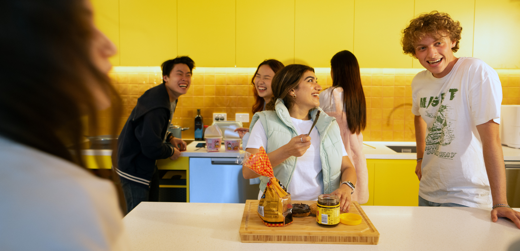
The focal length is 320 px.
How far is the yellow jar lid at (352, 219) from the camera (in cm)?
104.2
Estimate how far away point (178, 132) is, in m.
2.840
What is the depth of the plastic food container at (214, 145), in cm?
242.2
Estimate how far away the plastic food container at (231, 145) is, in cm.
244.7
